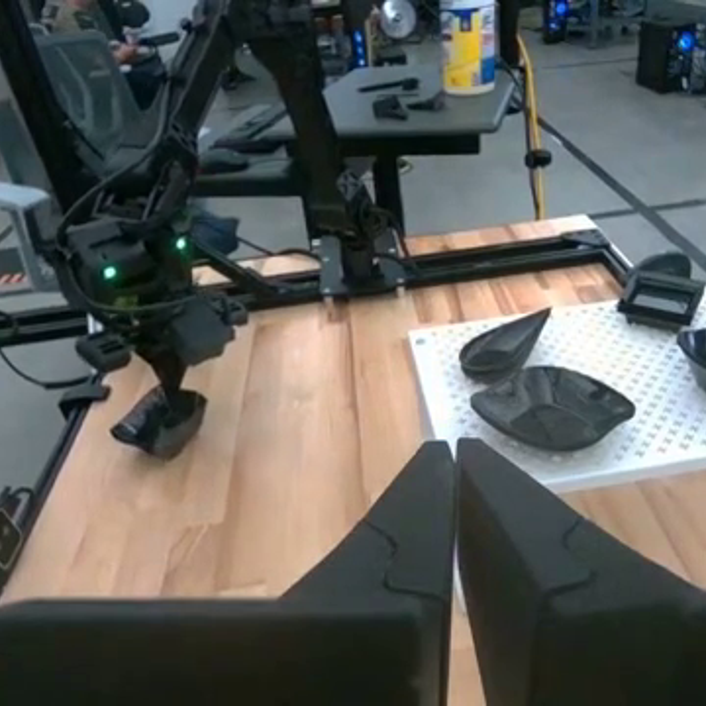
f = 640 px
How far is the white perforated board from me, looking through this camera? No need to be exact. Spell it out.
forty-five centimetres
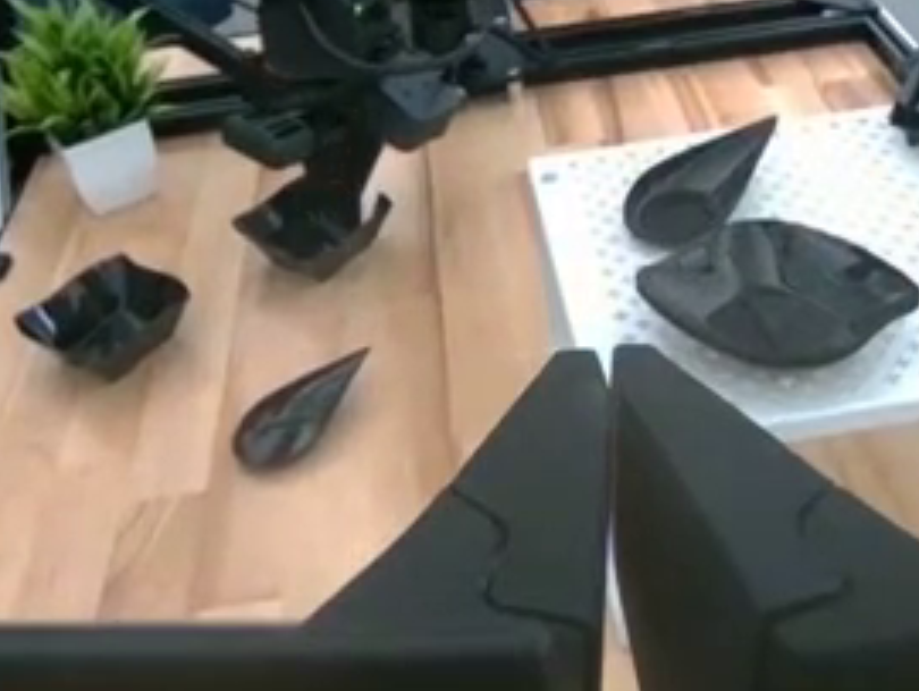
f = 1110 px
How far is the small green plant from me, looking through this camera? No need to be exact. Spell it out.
seventy-nine centimetres
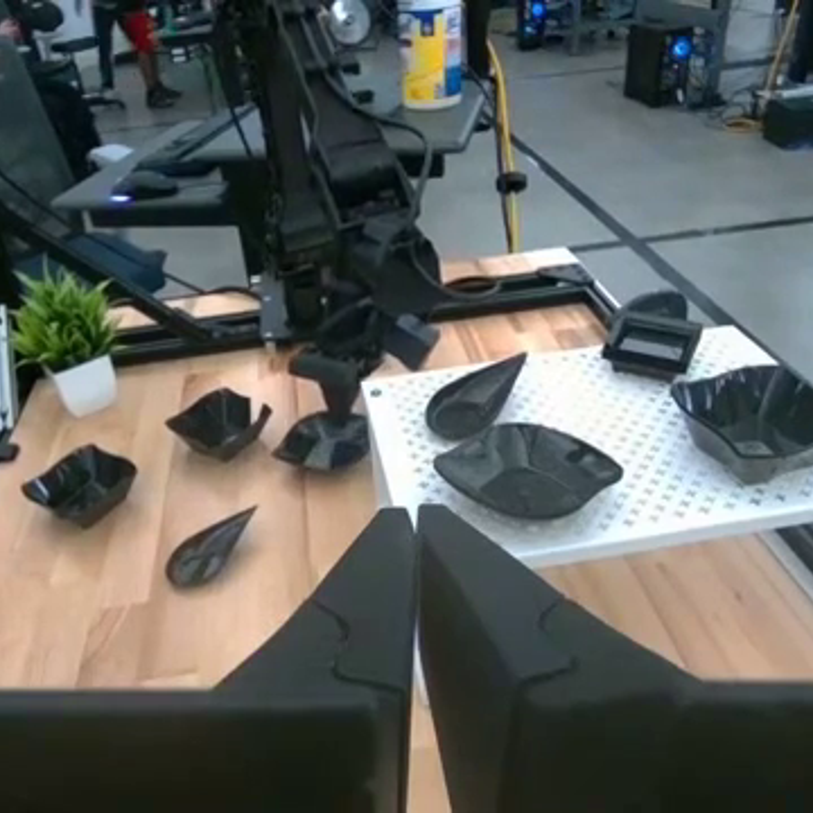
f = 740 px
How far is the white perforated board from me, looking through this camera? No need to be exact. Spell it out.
forty-five centimetres
